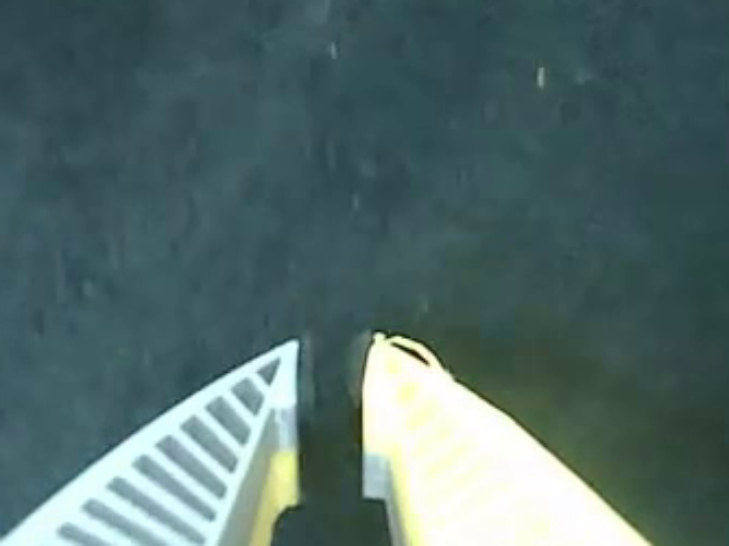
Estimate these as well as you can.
From where the picture was taken, the point at <592, 527> is about 9.5 centimetres away.
The distance of the point at <256, 143> from the point at <118, 239> is about 2.3 centimetres.
The distance between the lens and the point at <267, 422> is 11.3 centimetres.
Along the camera's viewing axis, the point at <520, 99> is 13.5 centimetres out.
In this image, the depth of the point at <118, 239> is roughly 13.4 centimetres.
The direct distance between the point at <267, 422> and the point at <658, 110> works out to 6.8 centimetres.
The z-distance from the camera to the point at <287, 431> is 11.6 centimetres.
